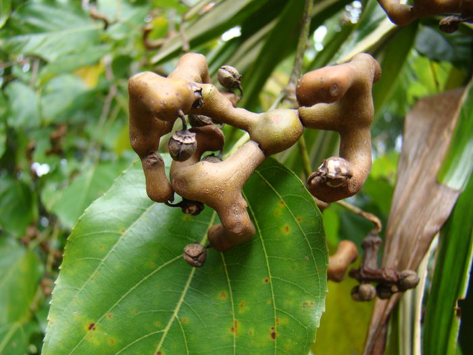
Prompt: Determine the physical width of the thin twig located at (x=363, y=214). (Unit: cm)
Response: 0.2

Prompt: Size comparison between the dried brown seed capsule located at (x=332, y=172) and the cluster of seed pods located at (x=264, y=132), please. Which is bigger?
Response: cluster of seed pods

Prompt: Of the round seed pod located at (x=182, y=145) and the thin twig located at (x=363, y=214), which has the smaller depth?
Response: round seed pod

